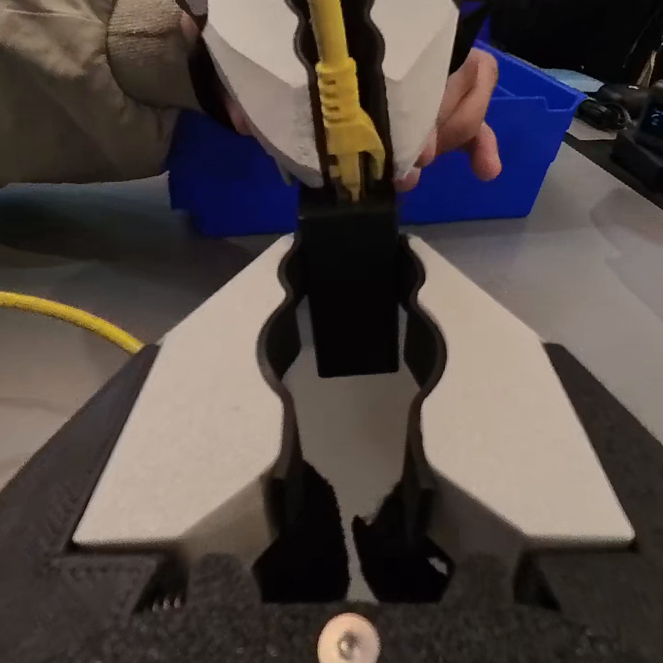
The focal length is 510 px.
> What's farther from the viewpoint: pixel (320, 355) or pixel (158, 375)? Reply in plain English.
That's pixel (320, 355).
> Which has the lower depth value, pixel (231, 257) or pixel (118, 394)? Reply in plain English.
Pixel (118, 394) is nearer the lens.
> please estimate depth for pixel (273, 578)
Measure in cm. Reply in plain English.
Pixel (273, 578) sits about 19.8 centimeters away.
